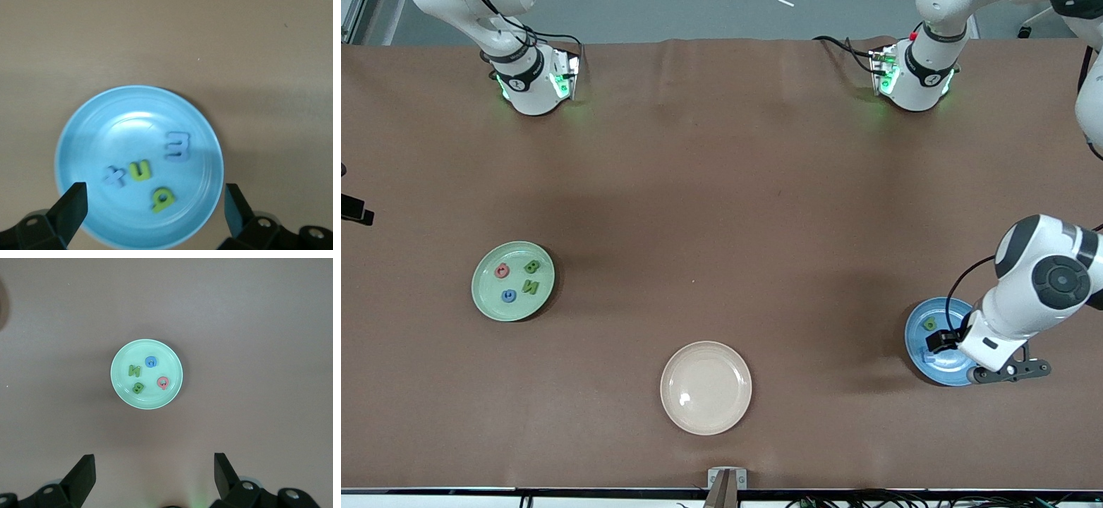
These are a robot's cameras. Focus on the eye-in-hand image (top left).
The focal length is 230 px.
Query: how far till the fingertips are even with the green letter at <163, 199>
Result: 12.3 cm
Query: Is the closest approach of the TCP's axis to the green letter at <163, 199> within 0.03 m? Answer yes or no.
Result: No
